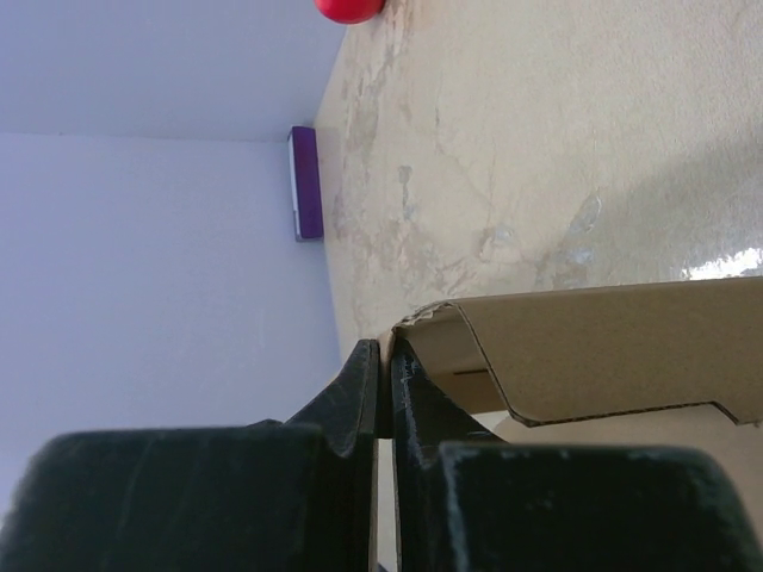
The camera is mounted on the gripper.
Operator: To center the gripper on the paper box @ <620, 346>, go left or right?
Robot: Right
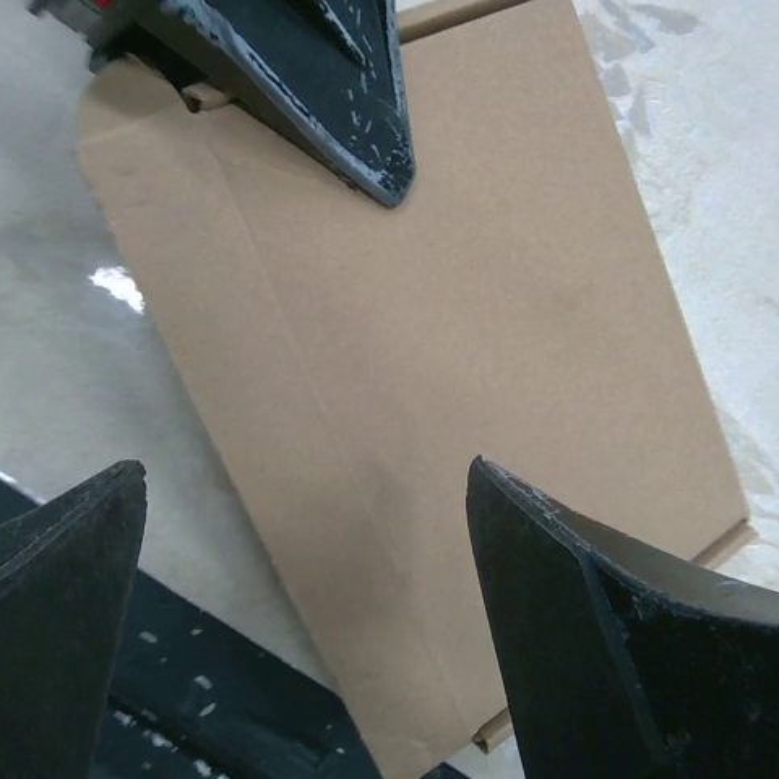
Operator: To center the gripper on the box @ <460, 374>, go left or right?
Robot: Right
